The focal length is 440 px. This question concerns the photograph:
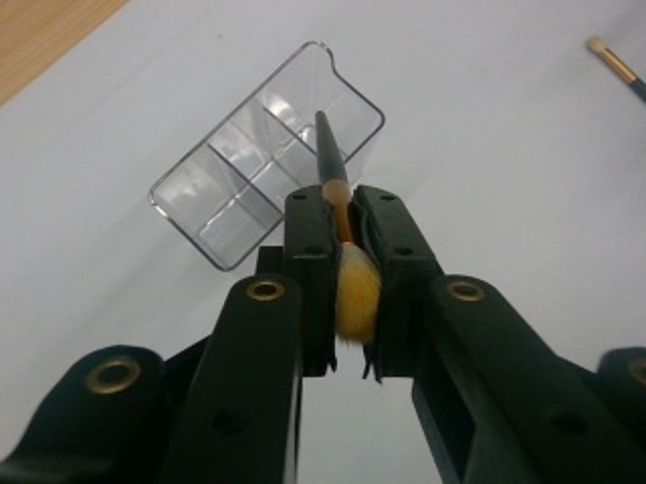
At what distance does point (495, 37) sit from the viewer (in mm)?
366

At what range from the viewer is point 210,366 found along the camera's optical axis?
61 mm

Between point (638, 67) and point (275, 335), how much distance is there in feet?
1.417

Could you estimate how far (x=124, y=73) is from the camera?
1.124 feet

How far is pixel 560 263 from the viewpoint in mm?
334

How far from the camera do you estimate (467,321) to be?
7.2 centimetres

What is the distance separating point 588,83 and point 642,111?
1.91 inches

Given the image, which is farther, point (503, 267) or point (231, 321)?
point (503, 267)

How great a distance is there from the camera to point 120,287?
0.313m

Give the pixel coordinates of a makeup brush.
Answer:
(332, 172)

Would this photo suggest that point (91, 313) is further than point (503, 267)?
No

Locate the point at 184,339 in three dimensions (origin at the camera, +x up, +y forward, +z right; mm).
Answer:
(-70, 308, -98)

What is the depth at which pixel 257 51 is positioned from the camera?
0.352 meters

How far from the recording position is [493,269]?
1.083ft

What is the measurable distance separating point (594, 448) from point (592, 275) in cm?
33.1

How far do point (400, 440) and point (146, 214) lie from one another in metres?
0.244

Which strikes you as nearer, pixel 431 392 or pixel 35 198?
pixel 431 392

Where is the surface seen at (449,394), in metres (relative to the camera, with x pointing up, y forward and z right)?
(-0.026, 0.076, 0.022)
